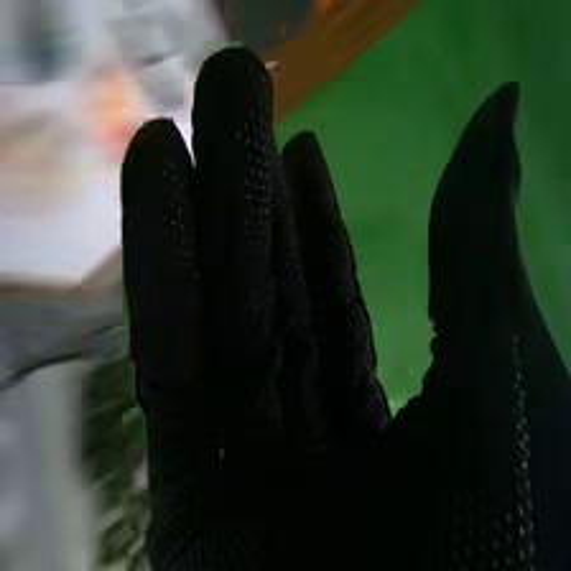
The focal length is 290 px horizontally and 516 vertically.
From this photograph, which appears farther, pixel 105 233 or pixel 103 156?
pixel 105 233

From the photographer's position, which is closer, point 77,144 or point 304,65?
point 77,144

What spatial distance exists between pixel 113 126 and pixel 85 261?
183mm

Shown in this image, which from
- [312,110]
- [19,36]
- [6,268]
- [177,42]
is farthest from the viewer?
[312,110]

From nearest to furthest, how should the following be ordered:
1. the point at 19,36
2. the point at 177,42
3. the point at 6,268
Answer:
the point at 19,36 < the point at 177,42 < the point at 6,268

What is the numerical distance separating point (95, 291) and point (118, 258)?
0.07m

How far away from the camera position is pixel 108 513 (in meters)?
2.65

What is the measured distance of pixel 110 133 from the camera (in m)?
0.29

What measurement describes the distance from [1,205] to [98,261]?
15.5 centimetres

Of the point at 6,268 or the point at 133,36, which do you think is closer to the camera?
the point at 133,36

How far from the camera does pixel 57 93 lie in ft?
0.77

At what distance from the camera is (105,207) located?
35.7 cm

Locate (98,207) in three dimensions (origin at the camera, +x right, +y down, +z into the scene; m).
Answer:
(-0.233, -0.052, 0.349)

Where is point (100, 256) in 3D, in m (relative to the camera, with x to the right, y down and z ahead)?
(-0.275, -0.023, 0.419)

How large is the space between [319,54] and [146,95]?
0.22m

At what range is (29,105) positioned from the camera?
228mm

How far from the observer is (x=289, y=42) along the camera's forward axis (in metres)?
0.34

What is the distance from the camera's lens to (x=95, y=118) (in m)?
0.27

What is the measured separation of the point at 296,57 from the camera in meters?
0.37

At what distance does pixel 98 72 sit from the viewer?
24.0 centimetres

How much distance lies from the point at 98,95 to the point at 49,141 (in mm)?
51

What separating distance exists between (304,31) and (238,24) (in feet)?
0.31

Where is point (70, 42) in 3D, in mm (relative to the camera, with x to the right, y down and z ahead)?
(-163, -102, 214)
